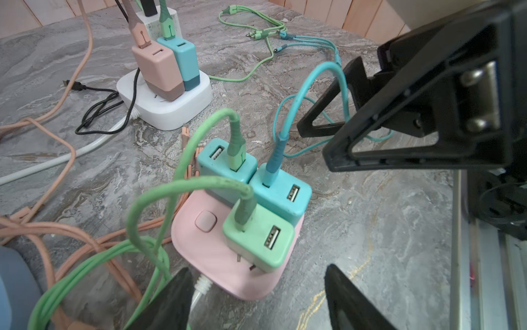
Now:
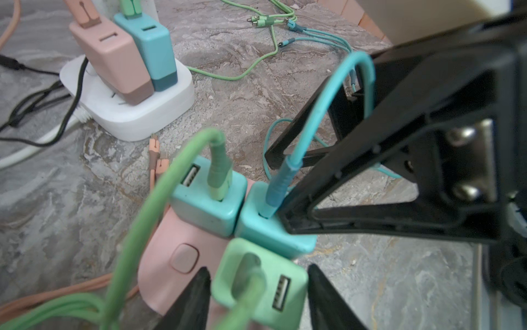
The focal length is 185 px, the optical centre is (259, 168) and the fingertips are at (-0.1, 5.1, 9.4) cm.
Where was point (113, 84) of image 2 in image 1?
[158, 85]
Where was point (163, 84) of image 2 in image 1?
[190, 85]
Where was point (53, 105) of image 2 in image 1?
[109, 111]
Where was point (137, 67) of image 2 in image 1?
[175, 72]
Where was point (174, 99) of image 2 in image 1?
[199, 95]
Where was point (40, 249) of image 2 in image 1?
[117, 203]
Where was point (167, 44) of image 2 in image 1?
[193, 55]
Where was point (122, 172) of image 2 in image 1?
[165, 151]
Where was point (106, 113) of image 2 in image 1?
[152, 108]
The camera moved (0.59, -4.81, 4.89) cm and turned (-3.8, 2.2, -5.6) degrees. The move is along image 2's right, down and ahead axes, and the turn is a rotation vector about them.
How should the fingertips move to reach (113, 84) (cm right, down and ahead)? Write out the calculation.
In image 1: (158, 85)
Lens distortion: small
Corrected for the turn = (158, 85) rotated by (3.8, -2.2, 5.6) degrees = (155, 57)
Disparity in x = 155 - 113 = 42 px
Pixels from centre = 155 - 259 = -104 px
Depth = (focal length * move right - pixels from centre * move ahead) / disparity = (185 * 0.59 - (-104) * 4.89) / 42 = (109.15 - (-508.56)) / 42 = 617.71 / 42 = 14.7 cm
Right of the camera: about -11.6 cm
Down from the camera: about -6.3 cm
From the fingertips = (right, down, depth) - fingertips = (-11.6, -6.3, 14.7) - (-0.1, 5.1, 9.4) = (-11.5, -11.4, 5.3) cm
Between the fingers? no
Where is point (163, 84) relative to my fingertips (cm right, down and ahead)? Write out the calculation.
In image 1: (190, 85)
Lens distortion: small
Corrected for the turn = (190, 85) rotated by (3.8, -2.2, 5.6) degrees = (189, 61)
Disparity in x = 189 - 163 = 26 px
Pixels from centre = 189 - 259 = -70 px
Depth = (focal length * move right - pixels from centre * move ahead) / disparity = (185 * 0.59 - (-70) * 4.89) / 26 = (109.15 - (-342.3)) / 26 = 451.45 / 26 = 17.4 cm
Right of the camera: about -9.0 cm
Down from the camera: about -7.4 cm
From the fingertips = (right, down, depth) - fingertips = (-9.0, -7.4, 17.4) - (-0.1, 5.1, 9.4) = (-8.9, -12.5, 8.0) cm
Between the fingers? no
